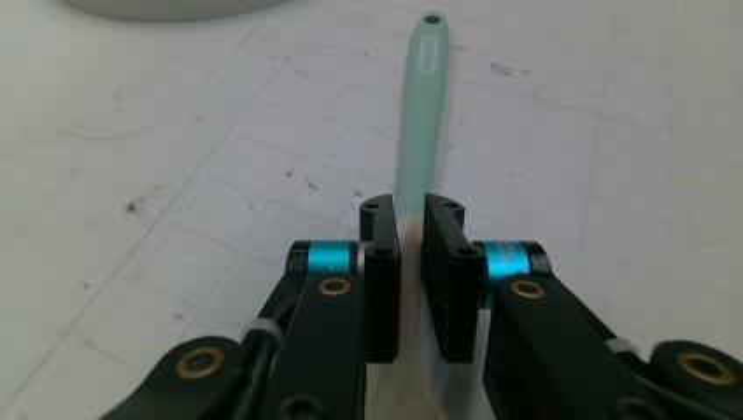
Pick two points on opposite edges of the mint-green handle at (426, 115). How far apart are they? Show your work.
True span ≈ 1.3 cm
Edge pixels: (404, 113), (440, 117)
Span in pixels = √((440 - 404)² + (117 - 113)²) = 36 px
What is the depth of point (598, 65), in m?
0.16
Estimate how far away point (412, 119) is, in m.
0.14
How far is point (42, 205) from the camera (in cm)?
12.6
